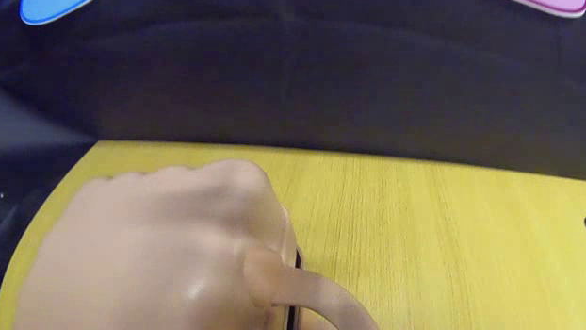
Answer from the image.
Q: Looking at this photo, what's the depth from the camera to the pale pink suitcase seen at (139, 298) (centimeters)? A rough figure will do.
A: 13 centimeters
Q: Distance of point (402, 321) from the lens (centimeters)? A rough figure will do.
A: 25 centimeters
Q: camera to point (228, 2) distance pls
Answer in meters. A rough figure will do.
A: 0.29 meters
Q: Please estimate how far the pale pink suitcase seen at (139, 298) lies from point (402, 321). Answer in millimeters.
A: 251 millimeters
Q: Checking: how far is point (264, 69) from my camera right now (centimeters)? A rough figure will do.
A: 36 centimeters
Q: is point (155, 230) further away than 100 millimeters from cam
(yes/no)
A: yes
